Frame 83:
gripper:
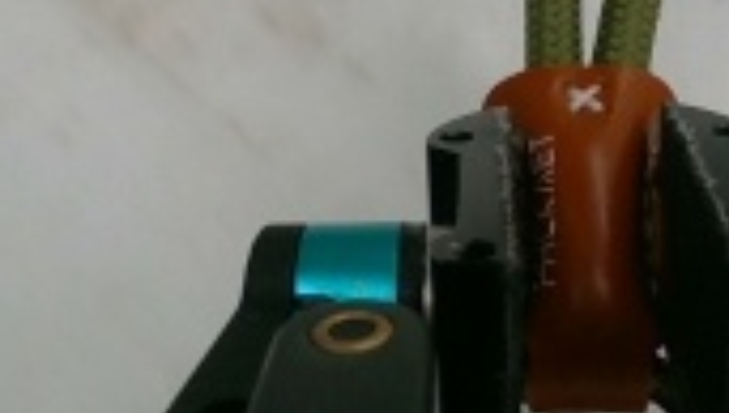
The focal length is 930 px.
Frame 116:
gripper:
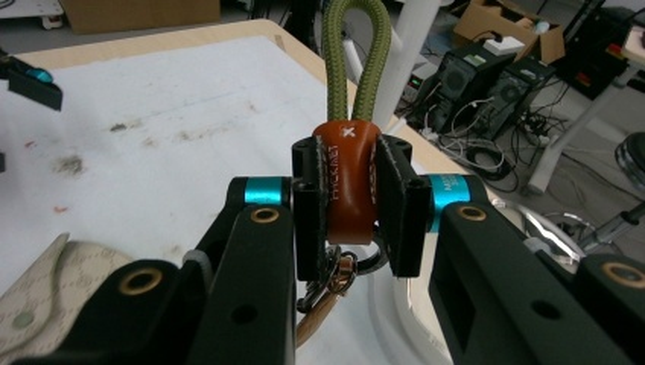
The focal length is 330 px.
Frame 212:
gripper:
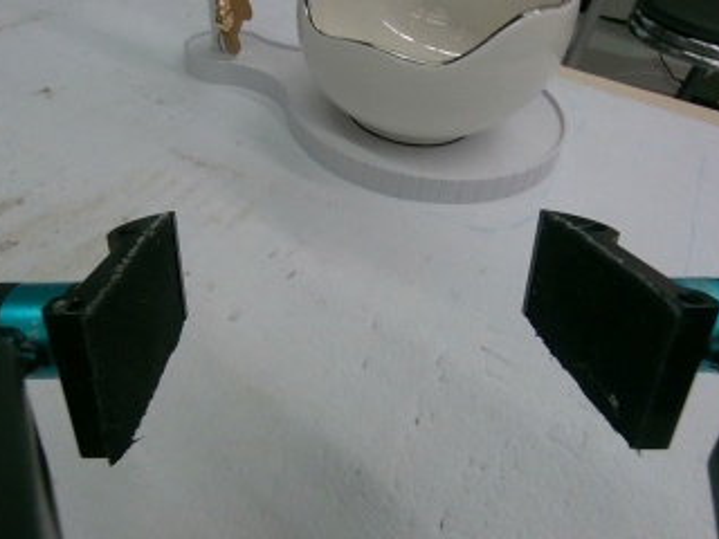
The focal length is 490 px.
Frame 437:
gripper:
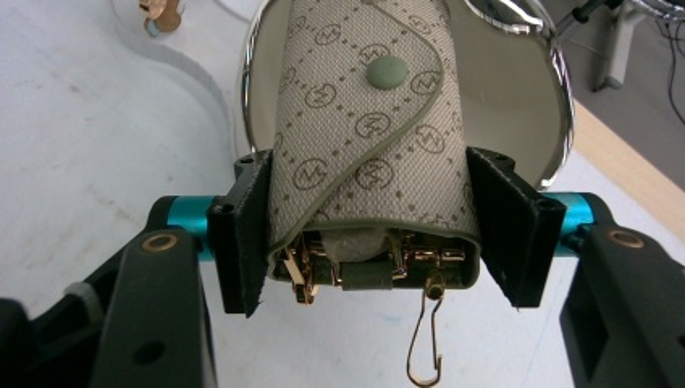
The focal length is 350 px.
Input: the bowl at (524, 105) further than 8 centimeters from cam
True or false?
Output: true
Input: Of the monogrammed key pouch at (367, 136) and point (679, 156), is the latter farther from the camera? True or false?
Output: true
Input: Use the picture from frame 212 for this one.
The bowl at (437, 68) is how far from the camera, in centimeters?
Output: ~20.8 centimeters
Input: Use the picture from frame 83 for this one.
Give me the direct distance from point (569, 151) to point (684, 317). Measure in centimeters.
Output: ~2.5 centimeters
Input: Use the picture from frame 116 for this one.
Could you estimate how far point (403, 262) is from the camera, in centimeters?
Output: ~8.9 centimeters
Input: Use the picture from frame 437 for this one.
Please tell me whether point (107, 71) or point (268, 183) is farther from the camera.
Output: point (107, 71)
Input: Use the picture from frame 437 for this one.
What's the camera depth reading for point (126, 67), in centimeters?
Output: ~19.6 centimeters
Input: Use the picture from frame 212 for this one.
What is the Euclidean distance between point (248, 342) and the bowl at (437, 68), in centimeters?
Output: ~13.7 centimeters
